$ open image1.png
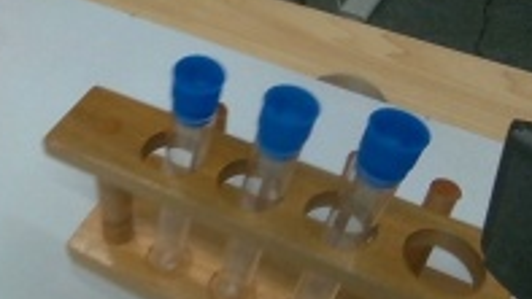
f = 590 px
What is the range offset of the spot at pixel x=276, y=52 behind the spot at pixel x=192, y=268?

Around 16.3 cm

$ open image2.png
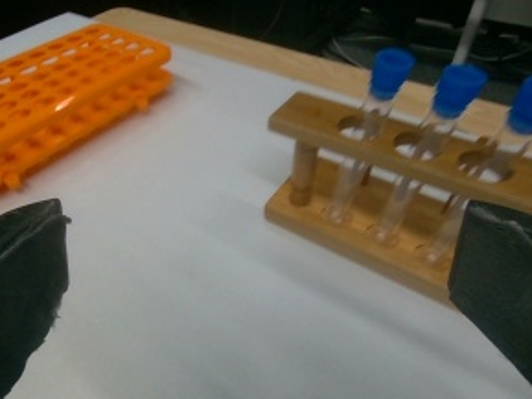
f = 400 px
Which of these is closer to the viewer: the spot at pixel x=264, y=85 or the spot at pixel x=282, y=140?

The spot at pixel x=282, y=140

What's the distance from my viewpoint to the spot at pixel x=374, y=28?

Around 200.1 cm

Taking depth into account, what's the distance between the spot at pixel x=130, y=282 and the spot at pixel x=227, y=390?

Around 9.0 cm

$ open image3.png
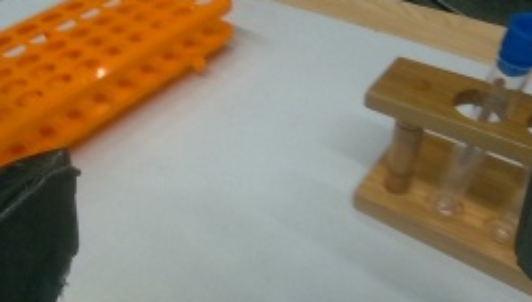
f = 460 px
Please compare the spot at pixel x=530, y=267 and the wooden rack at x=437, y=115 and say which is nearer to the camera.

The spot at pixel x=530, y=267

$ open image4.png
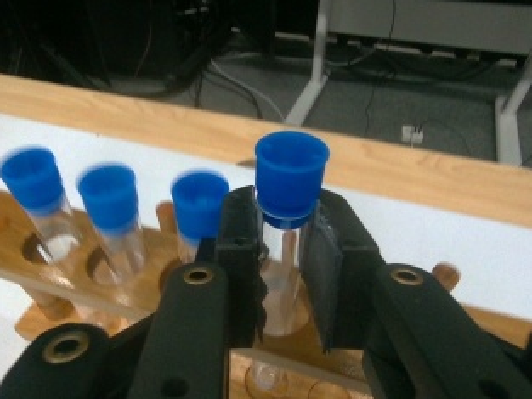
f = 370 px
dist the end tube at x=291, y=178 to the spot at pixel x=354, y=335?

Around 3.8 cm

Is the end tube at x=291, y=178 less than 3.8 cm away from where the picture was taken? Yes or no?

No

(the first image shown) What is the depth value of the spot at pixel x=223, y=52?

Around 37.9 cm

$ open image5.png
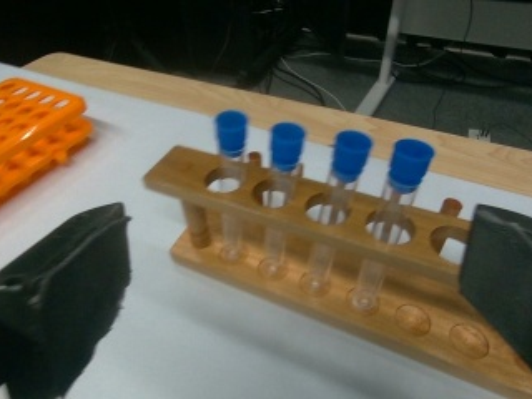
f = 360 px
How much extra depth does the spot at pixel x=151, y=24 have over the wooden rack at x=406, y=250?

Around 132.3 cm

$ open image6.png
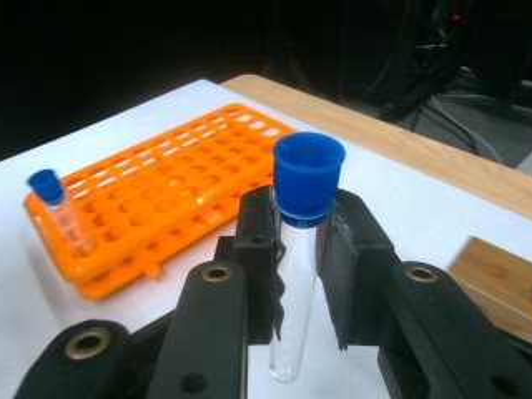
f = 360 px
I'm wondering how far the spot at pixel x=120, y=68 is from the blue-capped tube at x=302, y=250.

Around 119.0 cm

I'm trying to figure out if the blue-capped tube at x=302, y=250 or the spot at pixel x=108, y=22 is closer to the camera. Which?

The blue-capped tube at x=302, y=250

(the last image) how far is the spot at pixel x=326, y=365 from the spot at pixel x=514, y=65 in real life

Around 160.0 cm

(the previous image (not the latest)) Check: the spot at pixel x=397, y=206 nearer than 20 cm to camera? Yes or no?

Yes

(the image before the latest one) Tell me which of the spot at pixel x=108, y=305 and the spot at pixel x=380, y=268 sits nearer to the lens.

The spot at pixel x=108, y=305

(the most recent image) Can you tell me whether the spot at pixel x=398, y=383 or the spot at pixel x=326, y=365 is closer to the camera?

The spot at pixel x=398, y=383

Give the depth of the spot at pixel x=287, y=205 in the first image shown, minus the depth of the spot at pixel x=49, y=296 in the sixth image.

-9.4 cm

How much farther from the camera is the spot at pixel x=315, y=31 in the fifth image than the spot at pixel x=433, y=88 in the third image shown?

164.3 cm

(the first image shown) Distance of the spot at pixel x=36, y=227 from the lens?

Around 27.6 cm

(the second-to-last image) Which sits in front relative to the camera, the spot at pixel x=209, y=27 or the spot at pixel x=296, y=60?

The spot at pixel x=209, y=27

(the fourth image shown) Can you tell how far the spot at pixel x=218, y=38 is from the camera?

Around 191.8 cm

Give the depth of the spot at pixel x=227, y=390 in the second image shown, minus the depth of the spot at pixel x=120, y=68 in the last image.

-90.0 cm

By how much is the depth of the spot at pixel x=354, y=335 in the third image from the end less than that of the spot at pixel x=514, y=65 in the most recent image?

130.8 cm

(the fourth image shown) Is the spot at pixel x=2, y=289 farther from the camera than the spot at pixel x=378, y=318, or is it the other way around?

The spot at pixel x=2, y=289

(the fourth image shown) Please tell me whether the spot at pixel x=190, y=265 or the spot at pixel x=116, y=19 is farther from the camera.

The spot at pixel x=116, y=19

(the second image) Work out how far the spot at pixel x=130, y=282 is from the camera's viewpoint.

Around 24.3 cm

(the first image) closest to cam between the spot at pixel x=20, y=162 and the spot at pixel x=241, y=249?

The spot at pixel x=241, y=249

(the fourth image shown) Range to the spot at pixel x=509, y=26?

Around 130.9 cm

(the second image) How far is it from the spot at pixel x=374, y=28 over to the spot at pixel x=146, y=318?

Around 207.7 cm

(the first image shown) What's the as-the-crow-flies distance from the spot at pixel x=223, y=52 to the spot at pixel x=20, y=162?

Around 14.8 cm

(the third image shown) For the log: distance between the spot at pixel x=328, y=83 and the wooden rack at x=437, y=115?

Around 16.7 cm

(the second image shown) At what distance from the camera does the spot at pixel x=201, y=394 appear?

Around 19.9 cm

